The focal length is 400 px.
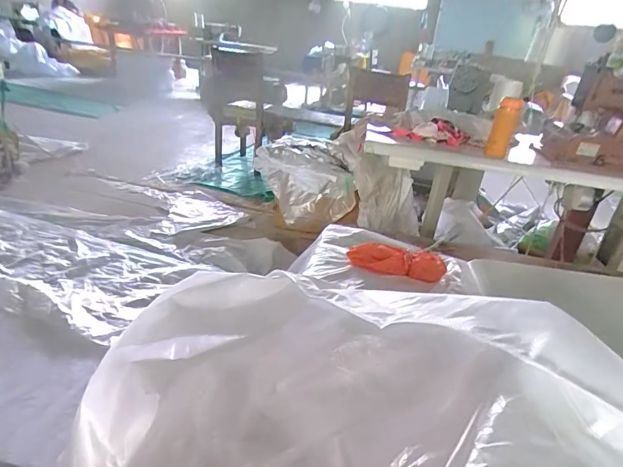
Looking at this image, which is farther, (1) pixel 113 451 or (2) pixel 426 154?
(2) pixel 426 154

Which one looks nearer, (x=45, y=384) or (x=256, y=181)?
(x=45, y=384)

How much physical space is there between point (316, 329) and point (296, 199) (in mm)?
1335

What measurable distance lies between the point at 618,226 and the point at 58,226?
2.35m

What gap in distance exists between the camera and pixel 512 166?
52.73 inches

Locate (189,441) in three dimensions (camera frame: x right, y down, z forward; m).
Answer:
(-0.213, 0.364, 0.705)

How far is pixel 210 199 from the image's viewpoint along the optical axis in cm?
234.6

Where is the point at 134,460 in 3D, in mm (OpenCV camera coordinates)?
(-311, 400, 710)

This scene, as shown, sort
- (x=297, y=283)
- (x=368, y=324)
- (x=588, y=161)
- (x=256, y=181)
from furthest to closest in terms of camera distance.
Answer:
(x=256, y=181) → (x=588, y=161) → (x=297, y=283) → (x=368, y=324)

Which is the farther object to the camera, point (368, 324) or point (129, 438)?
point (129, 438)

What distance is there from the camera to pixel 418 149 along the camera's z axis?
1.28 meters

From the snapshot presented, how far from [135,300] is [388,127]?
1.14 meters

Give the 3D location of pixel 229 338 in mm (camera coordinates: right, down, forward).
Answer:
(-139, 177, 682)

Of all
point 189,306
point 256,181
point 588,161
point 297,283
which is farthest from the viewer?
point 256,181

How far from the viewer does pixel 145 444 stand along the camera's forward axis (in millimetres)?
719

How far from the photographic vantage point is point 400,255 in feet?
3.53

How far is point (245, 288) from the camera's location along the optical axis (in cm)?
75.3

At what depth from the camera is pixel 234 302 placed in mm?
755

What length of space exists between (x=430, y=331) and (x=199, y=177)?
7.753 ft

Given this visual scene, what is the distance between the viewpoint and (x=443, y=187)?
56.85 inches

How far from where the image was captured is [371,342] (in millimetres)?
532

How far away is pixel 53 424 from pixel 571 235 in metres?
2.01

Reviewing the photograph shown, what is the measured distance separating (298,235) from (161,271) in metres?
0.69
